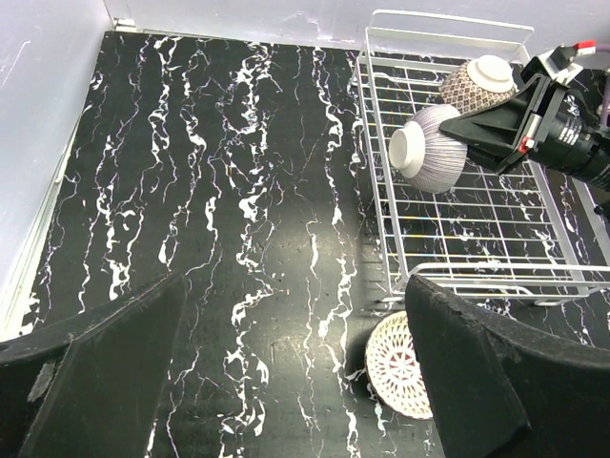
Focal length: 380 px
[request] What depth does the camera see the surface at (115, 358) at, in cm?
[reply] Roughly 8.8 centimeters.
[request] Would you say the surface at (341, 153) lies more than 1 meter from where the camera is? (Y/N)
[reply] N.
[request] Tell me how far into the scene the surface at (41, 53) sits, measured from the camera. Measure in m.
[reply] Roughly 0.495 meters.
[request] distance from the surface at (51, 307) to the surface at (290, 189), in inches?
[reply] Roughly 13.3 inches.
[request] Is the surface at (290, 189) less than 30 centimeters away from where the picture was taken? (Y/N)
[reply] N.
